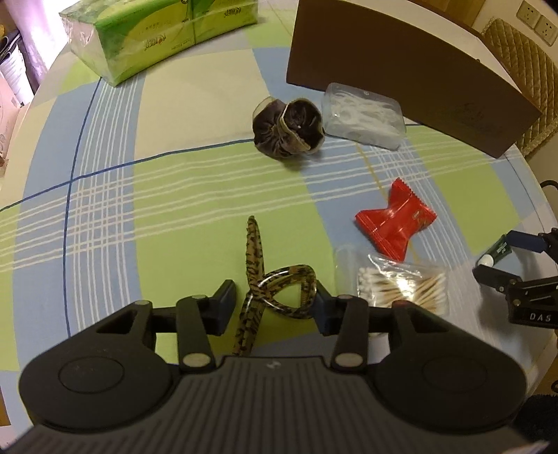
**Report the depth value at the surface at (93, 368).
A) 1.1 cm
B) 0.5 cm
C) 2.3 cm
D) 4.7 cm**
D) 4.7 cm

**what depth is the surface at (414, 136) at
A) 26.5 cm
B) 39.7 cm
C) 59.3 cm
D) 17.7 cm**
A) 26.5 cm

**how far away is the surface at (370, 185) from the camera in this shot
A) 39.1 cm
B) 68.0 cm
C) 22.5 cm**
C) 22.5 cm

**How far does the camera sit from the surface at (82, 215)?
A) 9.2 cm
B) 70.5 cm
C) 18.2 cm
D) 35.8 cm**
C) 18.2 cm

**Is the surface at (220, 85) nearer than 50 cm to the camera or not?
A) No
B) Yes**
B) Yes

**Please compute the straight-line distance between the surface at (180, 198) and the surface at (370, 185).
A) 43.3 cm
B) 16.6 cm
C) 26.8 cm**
B) 16.6 cm

